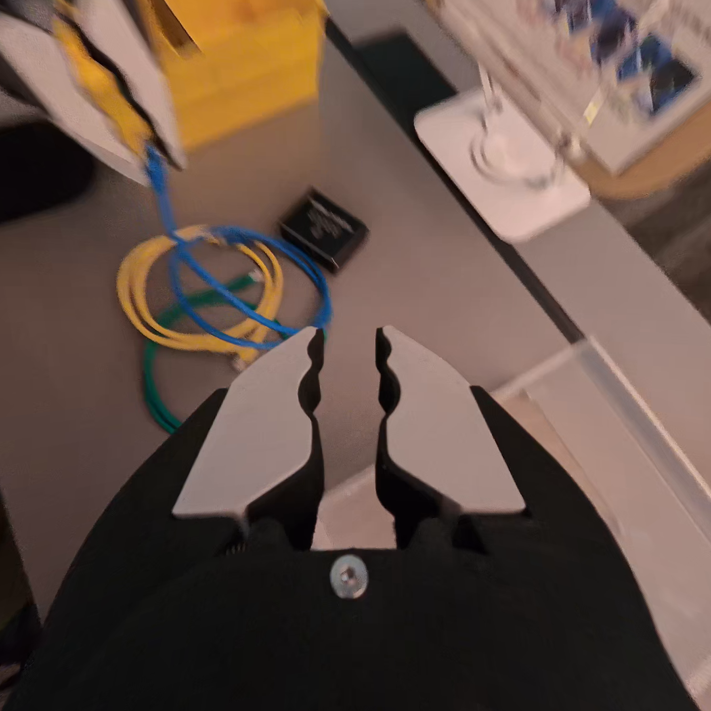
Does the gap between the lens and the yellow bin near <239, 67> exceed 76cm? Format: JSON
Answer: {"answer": false}
